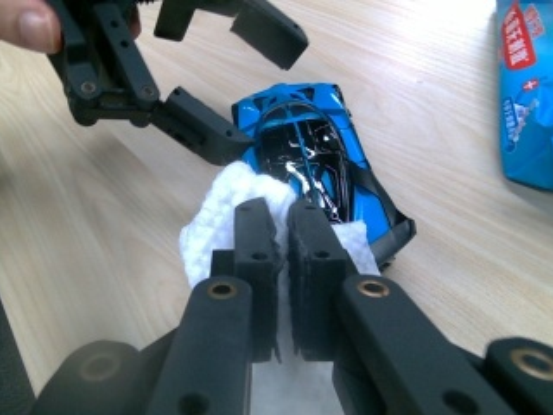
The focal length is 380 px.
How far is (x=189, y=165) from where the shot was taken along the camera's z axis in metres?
0.24

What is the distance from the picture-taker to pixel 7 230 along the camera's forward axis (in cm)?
22.1

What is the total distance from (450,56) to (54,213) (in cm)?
28.5

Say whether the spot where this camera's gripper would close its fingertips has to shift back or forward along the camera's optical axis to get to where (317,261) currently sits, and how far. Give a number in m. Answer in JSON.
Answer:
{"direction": "back", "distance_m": 0.039}

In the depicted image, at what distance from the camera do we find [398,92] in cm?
25.3

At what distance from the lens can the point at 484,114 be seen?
0.757 ft

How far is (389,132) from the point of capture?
0.23 metres

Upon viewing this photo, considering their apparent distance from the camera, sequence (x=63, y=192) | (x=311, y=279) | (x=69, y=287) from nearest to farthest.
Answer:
(x=311, y=279) < (x=69, y=287) < (x=63, y=192)

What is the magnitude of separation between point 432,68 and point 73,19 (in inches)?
8.77

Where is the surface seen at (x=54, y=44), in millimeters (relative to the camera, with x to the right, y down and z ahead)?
(-82, -61, 131)

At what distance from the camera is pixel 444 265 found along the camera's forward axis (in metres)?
0.18

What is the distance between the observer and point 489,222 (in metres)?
0.19

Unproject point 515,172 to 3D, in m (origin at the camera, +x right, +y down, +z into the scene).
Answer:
(0.115, -0.017, 0.191)

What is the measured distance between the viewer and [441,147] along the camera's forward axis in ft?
0.72

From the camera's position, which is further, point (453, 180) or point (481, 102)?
point (481, 102)

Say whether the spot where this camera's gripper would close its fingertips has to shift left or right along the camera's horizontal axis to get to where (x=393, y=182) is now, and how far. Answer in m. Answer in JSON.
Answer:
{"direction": "right", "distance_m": 0.064}

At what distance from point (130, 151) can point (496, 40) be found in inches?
10.43

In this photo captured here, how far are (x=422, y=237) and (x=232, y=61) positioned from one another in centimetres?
20.6

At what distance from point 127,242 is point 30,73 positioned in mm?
259

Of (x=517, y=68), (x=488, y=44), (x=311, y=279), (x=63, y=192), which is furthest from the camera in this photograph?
(x=488, y=44)

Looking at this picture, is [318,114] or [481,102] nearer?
[318,114]

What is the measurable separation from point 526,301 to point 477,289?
0.057ft

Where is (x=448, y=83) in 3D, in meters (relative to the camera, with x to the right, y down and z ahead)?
(0.110, -0.080, 0.252)

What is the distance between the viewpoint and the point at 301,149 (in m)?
0.18

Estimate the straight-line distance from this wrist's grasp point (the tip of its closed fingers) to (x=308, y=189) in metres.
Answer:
0.06

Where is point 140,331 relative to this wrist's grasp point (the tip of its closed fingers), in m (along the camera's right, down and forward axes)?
(-0.062, 0.052, 0.059)
